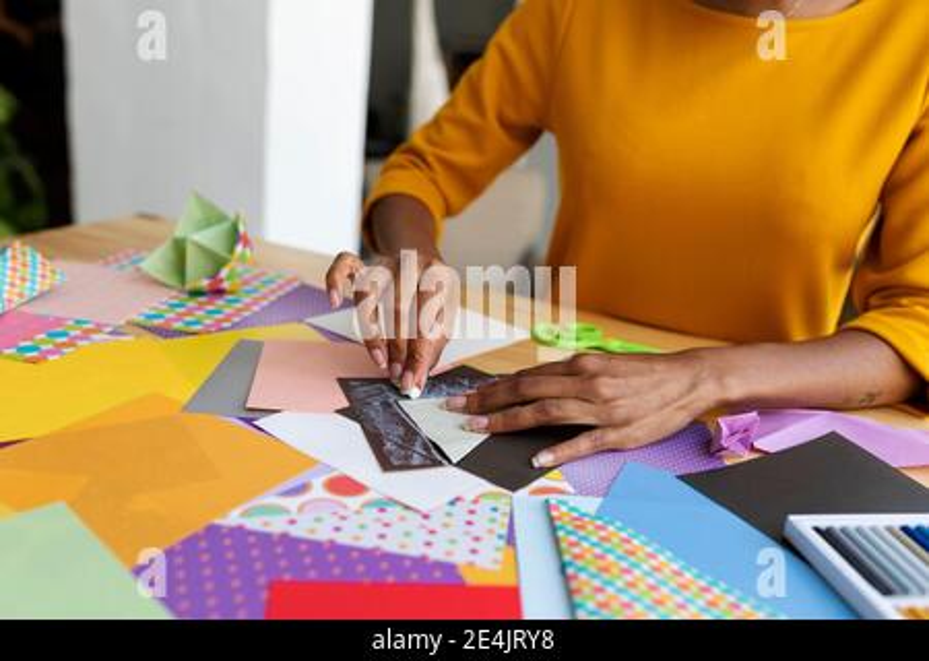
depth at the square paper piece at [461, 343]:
1010 millimetres
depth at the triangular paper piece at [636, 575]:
734 millimetres
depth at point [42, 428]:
830 millimetres
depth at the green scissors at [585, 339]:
1024 millimetres
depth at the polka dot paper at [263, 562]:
726 millimetres
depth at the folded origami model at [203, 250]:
1069 millimetres
